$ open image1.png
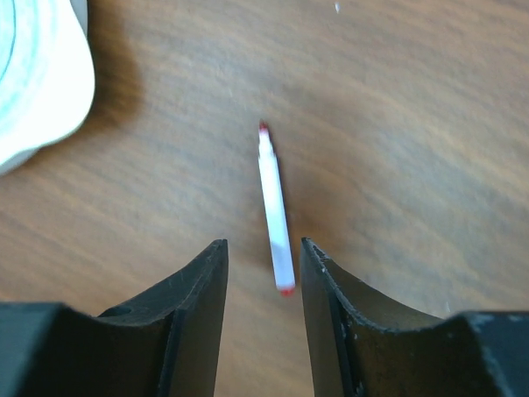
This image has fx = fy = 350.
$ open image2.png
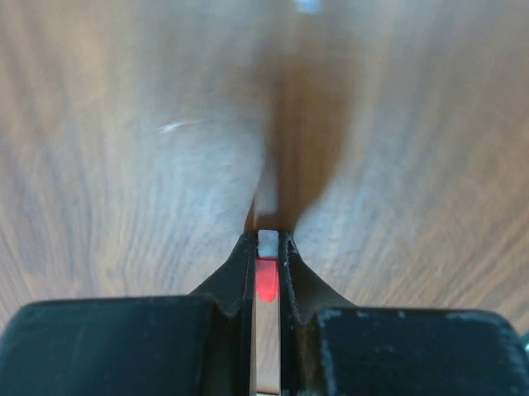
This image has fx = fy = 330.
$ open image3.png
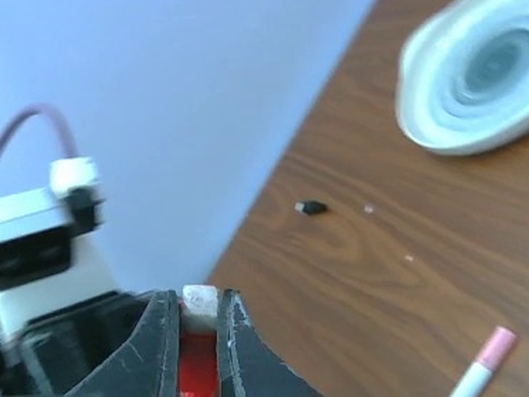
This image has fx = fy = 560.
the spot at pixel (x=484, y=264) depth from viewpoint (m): 0.44
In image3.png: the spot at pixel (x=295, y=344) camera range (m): 0.57
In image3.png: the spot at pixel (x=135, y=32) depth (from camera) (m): 0.69
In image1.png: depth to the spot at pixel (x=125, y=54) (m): 0.18
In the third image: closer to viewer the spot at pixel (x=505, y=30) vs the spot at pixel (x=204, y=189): spot at pixel (x=505, y=30)
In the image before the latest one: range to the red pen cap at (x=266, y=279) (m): 0.14
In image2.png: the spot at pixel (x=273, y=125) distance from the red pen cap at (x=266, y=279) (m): 0.07
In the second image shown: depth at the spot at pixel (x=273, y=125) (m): 0.12
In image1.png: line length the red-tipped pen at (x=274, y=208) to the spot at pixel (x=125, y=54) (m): 0.11
